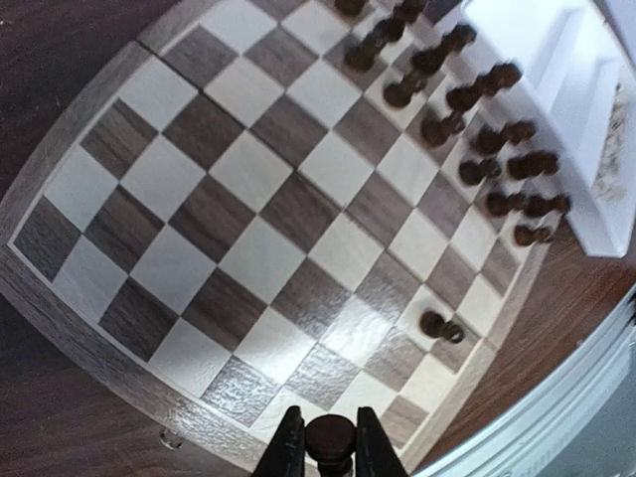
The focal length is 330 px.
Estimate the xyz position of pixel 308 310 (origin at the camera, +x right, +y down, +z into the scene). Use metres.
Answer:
(-0.009, 0.030, 0.161)

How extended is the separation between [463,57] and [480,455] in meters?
0.32

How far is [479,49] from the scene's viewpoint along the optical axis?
0.617ft

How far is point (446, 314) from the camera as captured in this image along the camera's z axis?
0.19 metres

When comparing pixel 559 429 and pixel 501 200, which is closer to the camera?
pixel 501 200

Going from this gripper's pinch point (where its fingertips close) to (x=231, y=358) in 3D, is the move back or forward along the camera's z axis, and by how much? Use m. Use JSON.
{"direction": "forward", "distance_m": 0.057}

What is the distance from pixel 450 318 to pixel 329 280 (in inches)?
3.14

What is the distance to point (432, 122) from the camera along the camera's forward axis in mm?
171

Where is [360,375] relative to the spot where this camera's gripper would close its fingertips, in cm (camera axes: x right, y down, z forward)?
(1.6, 1.5, 7.7)

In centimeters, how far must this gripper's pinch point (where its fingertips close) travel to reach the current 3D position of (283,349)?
6.9

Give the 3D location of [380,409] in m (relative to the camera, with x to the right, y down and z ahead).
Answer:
(0.030, 0.092, 0.175)

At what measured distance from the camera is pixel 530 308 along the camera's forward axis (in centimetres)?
24.6

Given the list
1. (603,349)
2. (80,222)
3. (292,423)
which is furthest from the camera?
(603,349)

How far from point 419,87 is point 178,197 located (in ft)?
0.42

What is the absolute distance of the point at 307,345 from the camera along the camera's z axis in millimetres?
161

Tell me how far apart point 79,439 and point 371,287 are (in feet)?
0.66

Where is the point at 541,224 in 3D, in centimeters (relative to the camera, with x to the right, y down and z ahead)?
(15.8, -1.8, 21.4)

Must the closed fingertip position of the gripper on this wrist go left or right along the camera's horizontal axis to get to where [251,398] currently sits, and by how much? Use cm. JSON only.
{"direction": "left", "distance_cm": 3.9}

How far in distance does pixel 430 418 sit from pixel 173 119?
0.729ft

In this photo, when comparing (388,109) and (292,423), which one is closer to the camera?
(292,423)

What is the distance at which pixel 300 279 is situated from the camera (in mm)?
160

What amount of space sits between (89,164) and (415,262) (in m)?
0.17

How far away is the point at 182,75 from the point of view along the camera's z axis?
13.8 centimetres

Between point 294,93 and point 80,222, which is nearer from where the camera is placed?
point 80,222

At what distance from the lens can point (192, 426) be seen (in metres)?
0.14

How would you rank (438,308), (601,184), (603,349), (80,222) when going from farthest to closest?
(603,349) > (601,184) > (438,308) > (80,222)

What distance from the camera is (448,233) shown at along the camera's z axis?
0.607 ft
